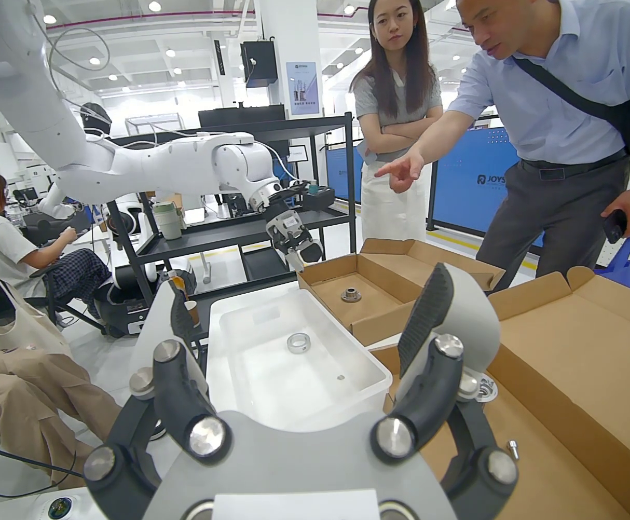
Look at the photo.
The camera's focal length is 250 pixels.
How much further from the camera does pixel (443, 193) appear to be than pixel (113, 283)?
I'd say 1.41 meters.

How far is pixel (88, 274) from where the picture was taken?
1.30 meters from the camera.

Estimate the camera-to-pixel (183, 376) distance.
Looks like 0.07 meters.

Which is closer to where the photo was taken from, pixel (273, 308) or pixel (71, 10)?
Pretty sure it's pixel (273, 308).

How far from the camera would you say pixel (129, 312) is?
I'd estimate 1.36 meters.

